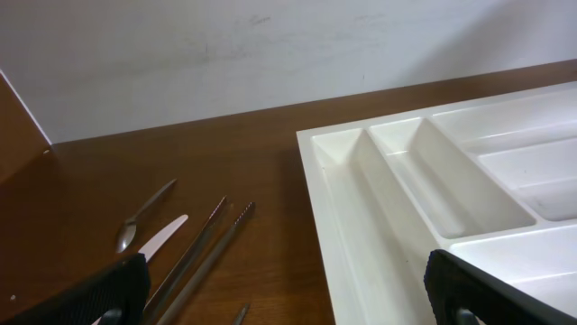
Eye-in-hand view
To reach the tray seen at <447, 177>, the hand has to go right.
The lateral correction needed for the metal utensil seen at <127, 231> is to the left.
Only counting the approach direction, the metal utensil seen at <127, 231> is forward of the fingertip plane by 214 millimeters.
